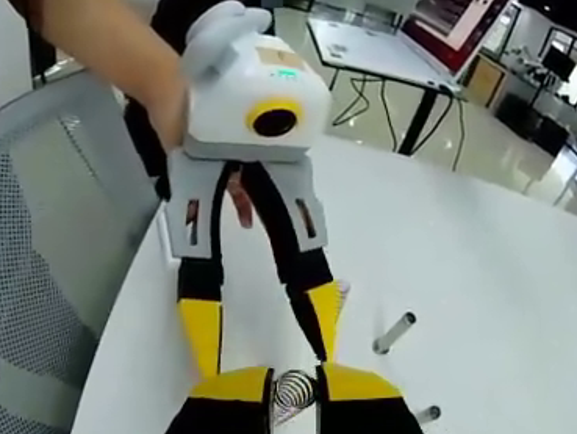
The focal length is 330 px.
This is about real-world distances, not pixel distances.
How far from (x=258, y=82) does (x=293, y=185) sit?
7.5 centimetres

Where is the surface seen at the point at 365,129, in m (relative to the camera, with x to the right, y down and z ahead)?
(0.575, -0.658, 2.382)

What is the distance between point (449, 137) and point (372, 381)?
11.035 feet

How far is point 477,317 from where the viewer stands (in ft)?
1.112

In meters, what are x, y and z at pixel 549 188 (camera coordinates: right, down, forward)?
(2.938, -0.335, 2.869)

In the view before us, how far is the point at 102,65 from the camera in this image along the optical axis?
20.3 cm

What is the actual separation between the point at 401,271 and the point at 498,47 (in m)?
5.918

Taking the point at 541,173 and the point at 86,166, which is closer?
the point at 86,166

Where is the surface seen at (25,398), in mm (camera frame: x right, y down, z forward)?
(-206, 141, 168)

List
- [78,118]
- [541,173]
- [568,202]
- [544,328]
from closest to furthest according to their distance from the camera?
[78,118]
[544,328]
[568,202]
[541,173]

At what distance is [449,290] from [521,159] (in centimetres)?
396.2

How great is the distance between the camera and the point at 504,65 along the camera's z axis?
13.040 ft

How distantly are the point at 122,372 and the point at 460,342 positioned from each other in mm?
331

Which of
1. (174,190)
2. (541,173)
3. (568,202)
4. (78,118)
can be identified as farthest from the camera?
(541,173)

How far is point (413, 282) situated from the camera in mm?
359

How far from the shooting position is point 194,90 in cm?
16.0

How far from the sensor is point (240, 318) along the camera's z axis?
0.920ft

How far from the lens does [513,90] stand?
3.827 meters

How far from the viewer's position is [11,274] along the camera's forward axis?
0.183 meters

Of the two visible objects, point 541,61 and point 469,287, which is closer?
point 469,287

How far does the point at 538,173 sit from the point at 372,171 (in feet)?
12.709

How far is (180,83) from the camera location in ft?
0.671

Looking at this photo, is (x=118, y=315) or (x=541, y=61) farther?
(x=541, y=61)
